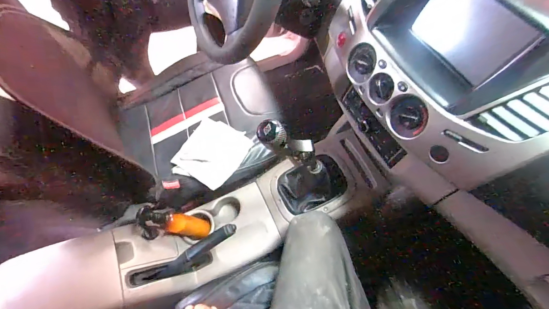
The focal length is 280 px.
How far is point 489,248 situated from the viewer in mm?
448

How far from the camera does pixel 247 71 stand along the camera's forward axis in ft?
3.023

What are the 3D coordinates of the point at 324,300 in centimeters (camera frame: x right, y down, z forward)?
(9.4, 27.4, 52.5)

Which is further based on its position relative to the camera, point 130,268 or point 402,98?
point 130,268

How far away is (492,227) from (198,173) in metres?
0.633

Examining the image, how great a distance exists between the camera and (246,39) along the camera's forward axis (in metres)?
0.492

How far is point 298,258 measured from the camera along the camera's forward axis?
55.7 centimetres

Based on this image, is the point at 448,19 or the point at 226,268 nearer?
the point at 448,19

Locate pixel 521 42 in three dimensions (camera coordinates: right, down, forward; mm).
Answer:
(298, -135, 338)

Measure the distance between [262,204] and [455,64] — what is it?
1.749 ft

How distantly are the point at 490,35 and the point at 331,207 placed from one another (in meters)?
0.454

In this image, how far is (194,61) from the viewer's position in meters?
0.904

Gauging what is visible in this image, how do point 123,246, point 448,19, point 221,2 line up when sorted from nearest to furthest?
point 448,19 < point 221,2 < point 123,246

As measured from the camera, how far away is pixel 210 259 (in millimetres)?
700

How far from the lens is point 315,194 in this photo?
2.317 feet

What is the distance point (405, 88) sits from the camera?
41.9 cm

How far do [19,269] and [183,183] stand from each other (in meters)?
0.378

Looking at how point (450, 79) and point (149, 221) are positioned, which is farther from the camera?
point (149, 221)

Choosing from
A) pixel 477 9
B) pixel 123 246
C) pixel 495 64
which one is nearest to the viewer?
pixel 495 64

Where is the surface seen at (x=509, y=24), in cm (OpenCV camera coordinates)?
(30.3, -16.7, 36.0)

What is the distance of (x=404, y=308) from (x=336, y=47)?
1.838ft

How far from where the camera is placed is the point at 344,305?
0.541 m

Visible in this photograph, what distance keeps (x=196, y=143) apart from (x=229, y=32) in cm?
35.1
